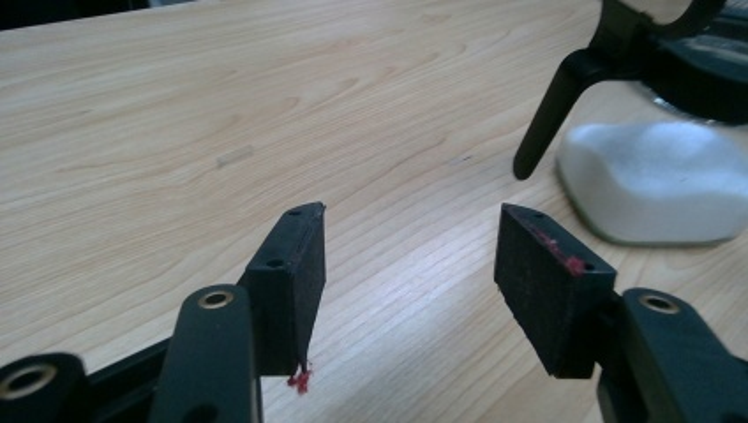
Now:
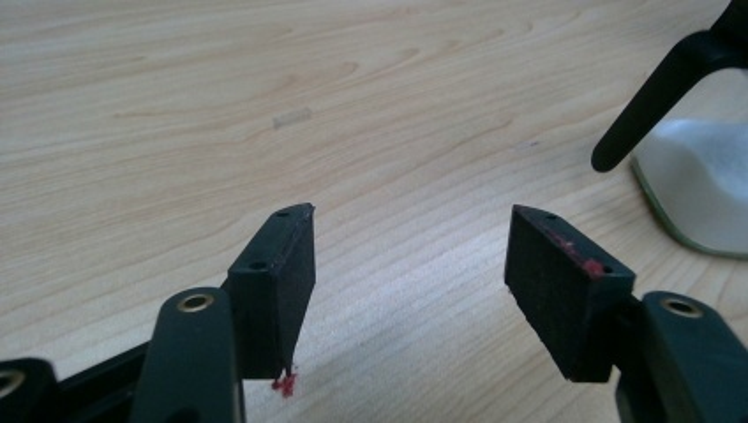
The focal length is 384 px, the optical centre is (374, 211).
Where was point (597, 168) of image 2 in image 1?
[518, 176]
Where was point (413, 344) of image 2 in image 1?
[351, 362]
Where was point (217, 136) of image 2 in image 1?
[162, 181]
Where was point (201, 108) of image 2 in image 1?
[146, 155]
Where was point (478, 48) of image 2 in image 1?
[415, 72]
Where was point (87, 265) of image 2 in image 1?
[28, 321]
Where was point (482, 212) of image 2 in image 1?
[417, 228]
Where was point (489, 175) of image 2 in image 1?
[424, 192]
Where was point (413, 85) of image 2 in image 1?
[352, 113]
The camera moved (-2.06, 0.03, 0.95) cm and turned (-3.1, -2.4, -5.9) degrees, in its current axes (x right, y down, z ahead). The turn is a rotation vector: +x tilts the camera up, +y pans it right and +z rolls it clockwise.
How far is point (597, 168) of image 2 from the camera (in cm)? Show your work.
In image 1: (518, 176)
Lens distortion: small
With the camera's turn undone = (518, 176) rotated by (3.1, 2.4, 5.9) degrees = (541, 170)
Disparity in x = 541 − 597 = -56 px
Pixels from centre = 541 − 374 = 167 px
Depth = (focal length × move right − pixels from centre × move ahead) ÷ disparity = (384 × (-2.06) − 167 × 0.95) ÷ (-56) = (-791.04 − 158.65) ÷ (-56) = -949.69 ÷ (-56) = 17.0 cm
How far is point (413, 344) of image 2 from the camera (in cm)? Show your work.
In image 1: (351, 362)
Lens distortion: small
With the camera's turn undone = (351, 362) rotated by (3.1, 2.4, 5.9) degrees = (353, 336)
Disparity in x = 353 − 413 = -60 px
Pixels from centre = 353 − 374 = -21 px
Depth = (focal length × move right − pixels from centre × move ahead) ÷ disparity = (384 × (-2.06) − (-21) × 0.95) ÷ (-60) = (-791.04 − (-19.95)) ÷ (-60) = -771.09 ÷ (-60) = 12.9 cm
